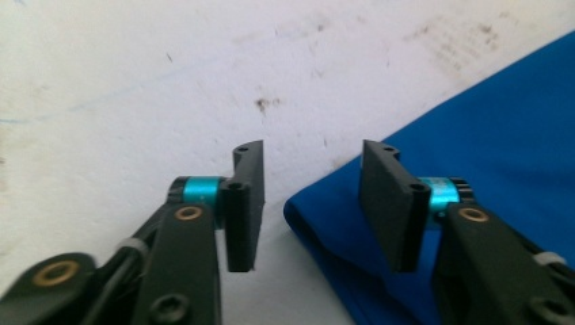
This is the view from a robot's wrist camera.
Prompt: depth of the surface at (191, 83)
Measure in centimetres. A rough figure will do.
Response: 15 cm

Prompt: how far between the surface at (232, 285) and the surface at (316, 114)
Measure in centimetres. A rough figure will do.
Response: 9 cm

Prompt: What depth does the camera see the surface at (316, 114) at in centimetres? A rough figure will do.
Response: 15 cm

